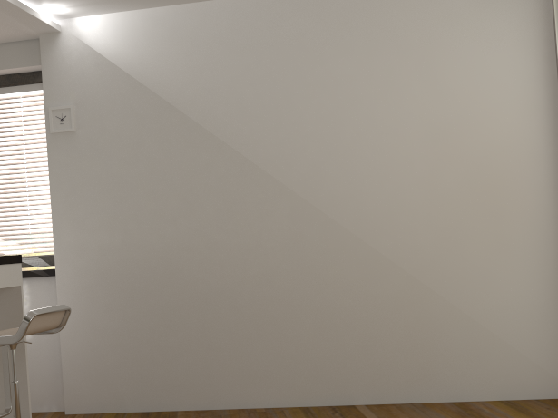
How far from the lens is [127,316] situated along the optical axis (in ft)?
18.0

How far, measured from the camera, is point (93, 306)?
18.1 ft

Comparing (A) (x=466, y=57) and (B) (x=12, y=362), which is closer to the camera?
(B) (x=12, y=362)

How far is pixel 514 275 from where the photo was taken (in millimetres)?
5096

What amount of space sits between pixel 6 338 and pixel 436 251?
271 centimetres

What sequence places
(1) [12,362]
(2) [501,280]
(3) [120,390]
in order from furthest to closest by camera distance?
1. (3) [120,390]
2. (2) [501,280]
3. (1) [12,362]

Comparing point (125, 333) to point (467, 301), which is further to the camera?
point (125, 333)

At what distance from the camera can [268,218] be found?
5.35m

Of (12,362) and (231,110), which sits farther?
(231,110)

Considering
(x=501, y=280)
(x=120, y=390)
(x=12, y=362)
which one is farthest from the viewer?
(x=120, y=390)

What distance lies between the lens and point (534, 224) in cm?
509

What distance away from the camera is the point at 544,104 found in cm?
510

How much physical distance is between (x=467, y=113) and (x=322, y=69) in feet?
3.20

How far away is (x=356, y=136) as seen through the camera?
5275mm

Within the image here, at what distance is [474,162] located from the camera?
5158mm

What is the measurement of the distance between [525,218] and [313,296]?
1434mm

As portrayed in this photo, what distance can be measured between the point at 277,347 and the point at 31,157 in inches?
91.8

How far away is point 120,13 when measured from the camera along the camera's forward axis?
5.55 m

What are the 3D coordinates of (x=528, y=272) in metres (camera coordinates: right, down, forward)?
(1.57, 0.40, 5.09)

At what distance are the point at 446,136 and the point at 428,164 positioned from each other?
211 mm

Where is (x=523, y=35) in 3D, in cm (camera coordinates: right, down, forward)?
(154, -108, 513)

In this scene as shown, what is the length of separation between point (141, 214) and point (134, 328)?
79 centimetres

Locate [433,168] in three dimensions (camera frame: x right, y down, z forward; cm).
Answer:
(99, -26, 519)
